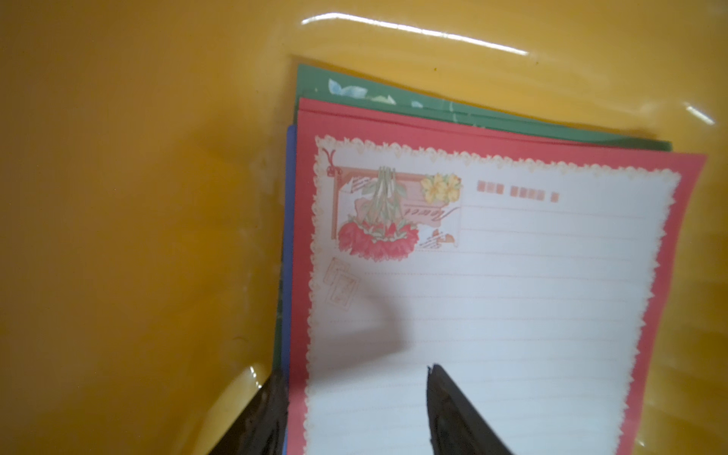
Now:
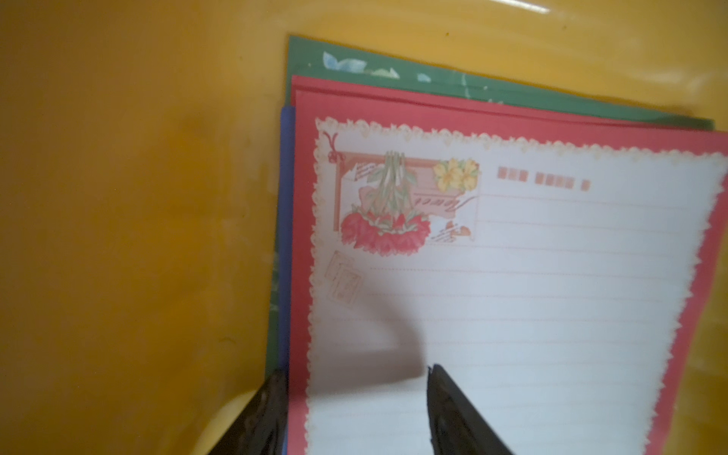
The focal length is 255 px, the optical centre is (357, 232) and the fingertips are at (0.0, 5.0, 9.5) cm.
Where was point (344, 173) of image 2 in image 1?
[341, 186]
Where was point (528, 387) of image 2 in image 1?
[514, 383]
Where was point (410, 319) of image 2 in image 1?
[401, 319]
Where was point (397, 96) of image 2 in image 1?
[389, 118]
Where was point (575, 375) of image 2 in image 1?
[553, 370]
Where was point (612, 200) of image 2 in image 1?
[579, 210]
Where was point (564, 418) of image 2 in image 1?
[548, 413]
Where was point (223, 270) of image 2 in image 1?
[239, 275]
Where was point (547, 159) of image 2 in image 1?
[520, 174]
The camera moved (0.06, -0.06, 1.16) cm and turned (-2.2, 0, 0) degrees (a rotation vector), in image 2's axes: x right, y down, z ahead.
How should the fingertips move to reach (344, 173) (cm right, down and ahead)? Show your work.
Match in image 1: (341, 186)
Lens distortion: small
Without the rotation = (341, 186) rotated by (2.2, 0, 0) degrees = (341, 176)
Shift in x = 341 − 344 = -3 px, too small to triangulate
Estimated depth ≈ 8.6 cm
Right of the camera = (x − centre x) × depth / focal length = (344 − 357) × 8.6 / 255 = -0.4 cm
Down from the camera = (y − centre y) × depth / focal length = (173 − 232) × 8.6 / 255 = -2.0 cm
Offset = (right, down, depth) − fingertips = (-0.4, -2.0, 8.6) − (0.0, 5.0, 9.5) = (-0.4, -7.0, -0.9) cm
If I closed now, would that point be between the fingertips? no
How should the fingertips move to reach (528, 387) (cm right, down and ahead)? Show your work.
Match in image 1: (514, 383)
Lens distortion: small
Without the rotation = (514, 383) rotated by (2.2, 0, 0) degrees = (511, 370)
Shift in x = 511 − 528 = -17 px
Pixels from centre = 511 − 357 = 154 px
Depth = (focal length × move right − pixels from centre × move ahead) / shift = (255 × 0.06 − 154 × 1.16) / (-17) = (15.3 − 178.64) / (-17) = -163.34 / (-17) = 9.6 cm
Right of the camera ≈ 6.5 cm
Down from the camera ≈ 5.5 cm
Offset = (right, down, depth) − fingertips = (6.5, 5.5, 9.6) − (0.0, 5.0, 9.5) = (6.5, 0.5, 0.1) cm
If I closed now, would that point be between the fingertips? no
